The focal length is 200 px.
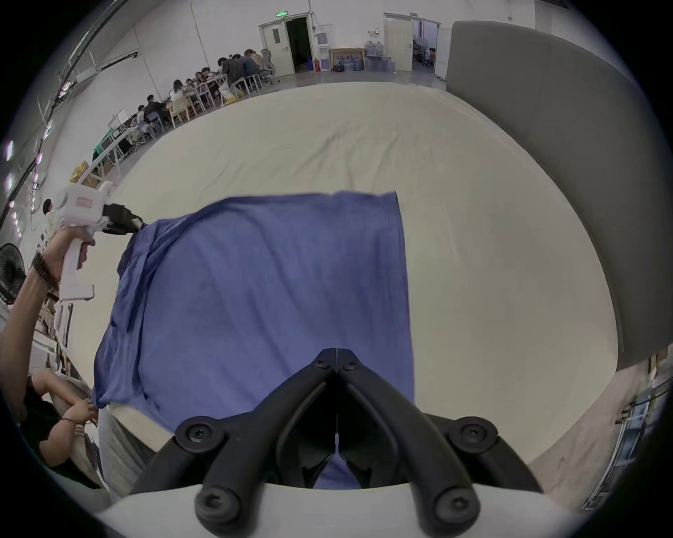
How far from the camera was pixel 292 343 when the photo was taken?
20.0cm

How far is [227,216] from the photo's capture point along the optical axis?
300 mm

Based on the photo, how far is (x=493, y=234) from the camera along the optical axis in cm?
24.3

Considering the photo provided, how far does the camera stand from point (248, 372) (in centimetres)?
18.7

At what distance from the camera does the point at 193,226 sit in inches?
11.81

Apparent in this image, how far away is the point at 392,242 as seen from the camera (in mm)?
248

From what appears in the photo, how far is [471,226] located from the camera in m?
0.252

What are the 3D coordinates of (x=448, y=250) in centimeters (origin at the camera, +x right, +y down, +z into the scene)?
(14.8, -2.5, 23.7)

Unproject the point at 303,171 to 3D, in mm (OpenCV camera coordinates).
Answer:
(-61, -181, 338)

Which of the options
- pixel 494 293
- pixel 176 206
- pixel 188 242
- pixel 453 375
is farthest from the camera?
pixel 176 206

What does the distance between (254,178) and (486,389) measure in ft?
1.619

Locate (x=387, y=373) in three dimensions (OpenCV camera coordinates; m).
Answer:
(0.052, 0.104, 0.179)

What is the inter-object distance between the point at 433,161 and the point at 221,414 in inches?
21.02

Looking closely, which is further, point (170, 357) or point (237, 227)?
point (237, 227)

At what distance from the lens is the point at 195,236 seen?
288 millimetres

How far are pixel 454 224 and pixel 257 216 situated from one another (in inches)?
11.82

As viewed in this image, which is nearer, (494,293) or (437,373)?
(437,373)

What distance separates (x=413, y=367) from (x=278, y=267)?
19.4cm

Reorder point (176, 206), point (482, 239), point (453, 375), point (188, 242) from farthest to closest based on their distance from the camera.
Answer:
point (176, 206) → point (188, 242) → point (482, 239) → point (453, 375)

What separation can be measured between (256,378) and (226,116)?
1.080 m

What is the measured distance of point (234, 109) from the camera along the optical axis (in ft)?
2.445

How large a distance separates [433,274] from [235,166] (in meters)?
0.455

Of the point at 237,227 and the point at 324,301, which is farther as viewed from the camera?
the point at 237,227
